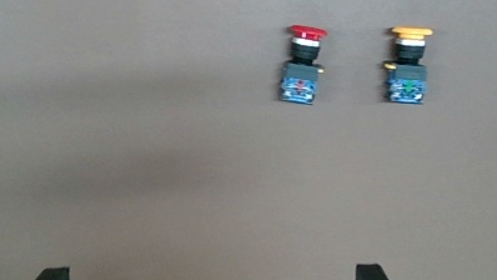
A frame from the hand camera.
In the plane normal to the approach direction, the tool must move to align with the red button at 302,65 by 7.2 cm right and 5.5 cm up.
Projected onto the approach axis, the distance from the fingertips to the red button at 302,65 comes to 33.0 cm.
